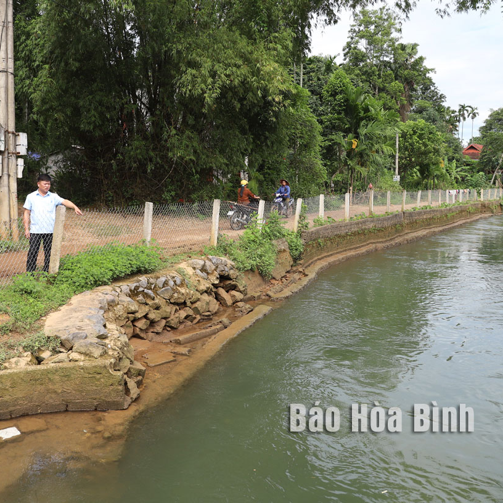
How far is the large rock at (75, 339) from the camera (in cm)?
590.6
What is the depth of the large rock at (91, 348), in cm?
582.8
